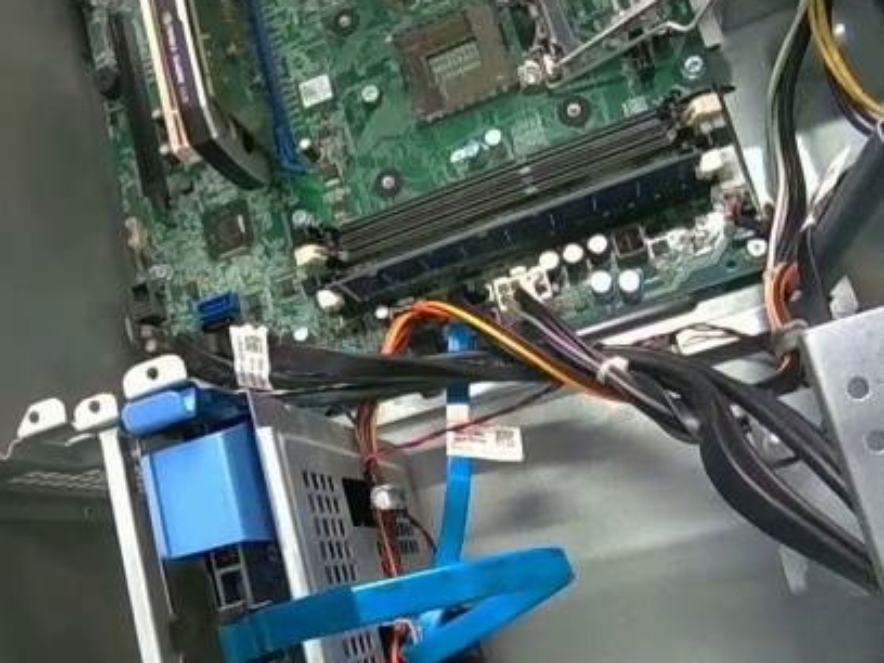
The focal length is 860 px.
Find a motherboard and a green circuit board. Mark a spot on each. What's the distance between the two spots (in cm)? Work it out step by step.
Motherboard: at (369, 115), depth ≈ 35.4 cm
Green circuit board: at (349, 72), depth ≈ 35.9 cm
Difference across the image ≈ 2.2 cm
Depth difference = 35.9 - 35.4 = 0.5 cm
Distance = √(difference across the image² + depth difference²) = √(2.2² + 0.5²) = 2.3 cm
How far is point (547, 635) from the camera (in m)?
0.330
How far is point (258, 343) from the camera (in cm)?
27.8
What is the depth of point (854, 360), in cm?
15.6
